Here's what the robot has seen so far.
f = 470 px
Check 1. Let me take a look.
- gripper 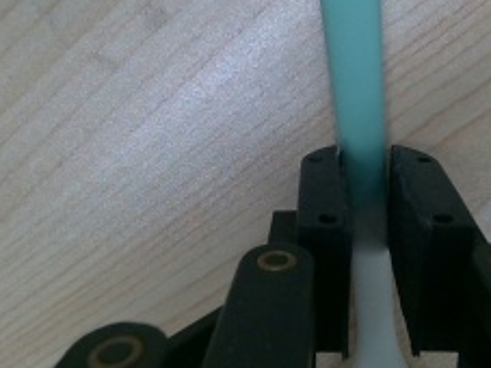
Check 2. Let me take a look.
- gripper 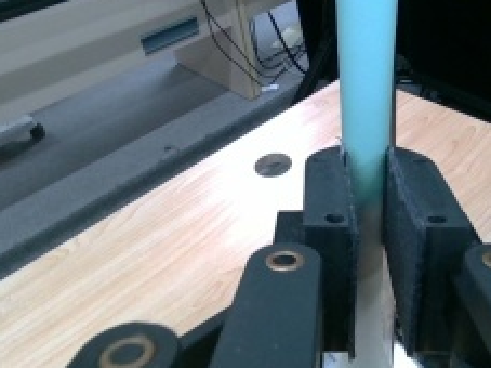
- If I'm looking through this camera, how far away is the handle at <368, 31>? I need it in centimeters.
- 8.0 centimetres
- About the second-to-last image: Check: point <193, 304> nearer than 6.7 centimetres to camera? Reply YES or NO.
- NO
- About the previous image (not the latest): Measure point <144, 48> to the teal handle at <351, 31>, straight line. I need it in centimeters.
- 5.0 centimetres
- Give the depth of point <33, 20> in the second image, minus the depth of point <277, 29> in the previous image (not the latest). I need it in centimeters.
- 126.6 centimetres
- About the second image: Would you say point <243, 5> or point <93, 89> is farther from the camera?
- point <93, 89>
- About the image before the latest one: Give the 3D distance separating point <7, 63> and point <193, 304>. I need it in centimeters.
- 7.2 centimetres
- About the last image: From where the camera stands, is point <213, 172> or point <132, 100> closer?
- point <213, 172>
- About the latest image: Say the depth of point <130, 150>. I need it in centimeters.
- 184.7 centimetres
